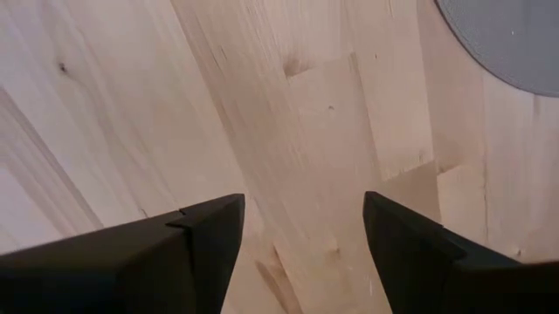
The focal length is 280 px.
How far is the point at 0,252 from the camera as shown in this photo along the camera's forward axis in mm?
170

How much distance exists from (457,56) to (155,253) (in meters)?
0.229

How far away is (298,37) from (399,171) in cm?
12.7

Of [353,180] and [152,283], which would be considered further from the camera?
[353,180]

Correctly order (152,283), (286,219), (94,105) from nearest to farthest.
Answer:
(152,283), (94,105), (286,219)

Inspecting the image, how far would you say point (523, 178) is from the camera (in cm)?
25.4

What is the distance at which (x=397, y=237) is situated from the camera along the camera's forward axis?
0.077 metres

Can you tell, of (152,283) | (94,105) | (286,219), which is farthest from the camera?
(286,219)

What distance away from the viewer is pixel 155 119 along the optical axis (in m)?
0.166

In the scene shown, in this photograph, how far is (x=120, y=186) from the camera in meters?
0.174

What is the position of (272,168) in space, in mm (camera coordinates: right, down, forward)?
(-5, 8, 194)

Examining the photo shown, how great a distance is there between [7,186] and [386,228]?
0.202 m

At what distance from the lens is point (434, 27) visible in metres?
0.188

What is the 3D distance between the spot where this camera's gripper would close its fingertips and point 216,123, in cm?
9.2

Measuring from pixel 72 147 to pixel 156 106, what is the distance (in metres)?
0.053

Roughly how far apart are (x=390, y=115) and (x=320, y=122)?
54 mm

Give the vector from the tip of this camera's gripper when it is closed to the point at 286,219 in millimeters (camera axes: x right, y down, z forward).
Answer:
(-5, 28, 101)

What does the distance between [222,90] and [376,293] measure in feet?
0.736

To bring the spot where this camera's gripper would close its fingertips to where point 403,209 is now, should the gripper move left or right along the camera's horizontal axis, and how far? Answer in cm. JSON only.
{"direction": "right", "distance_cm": 2.7}

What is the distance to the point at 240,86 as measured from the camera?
0.172 meters

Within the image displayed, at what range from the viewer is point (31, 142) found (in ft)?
0.507

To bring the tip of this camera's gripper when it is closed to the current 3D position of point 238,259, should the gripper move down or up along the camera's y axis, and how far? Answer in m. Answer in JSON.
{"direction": "down", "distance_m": 0.058}

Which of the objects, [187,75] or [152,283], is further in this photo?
[187,75]

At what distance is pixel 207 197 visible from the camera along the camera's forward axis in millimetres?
190

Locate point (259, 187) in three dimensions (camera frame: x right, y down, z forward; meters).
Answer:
(-0.014, 0.021, 0.196)

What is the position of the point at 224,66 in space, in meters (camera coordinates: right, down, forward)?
(-0.033, -0.053, 0.166)
